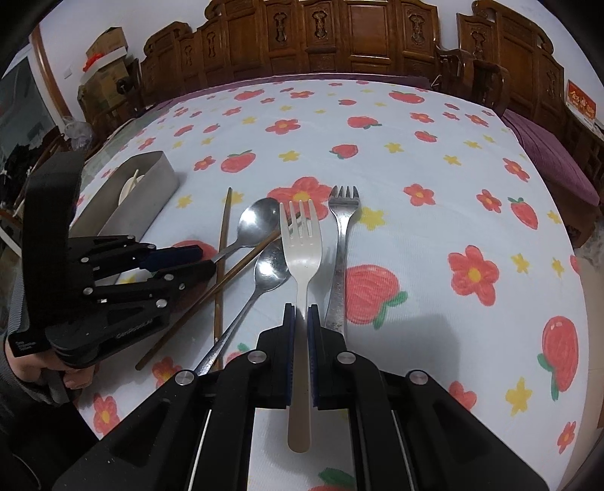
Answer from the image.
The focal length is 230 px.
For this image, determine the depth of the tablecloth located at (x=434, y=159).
9.7in.
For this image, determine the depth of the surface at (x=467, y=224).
7.3in.
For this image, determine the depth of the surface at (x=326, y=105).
14.5in.
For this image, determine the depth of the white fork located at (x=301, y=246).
5.8in.
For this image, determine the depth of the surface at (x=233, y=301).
7.1in.
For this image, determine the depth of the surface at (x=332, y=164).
10.1in.
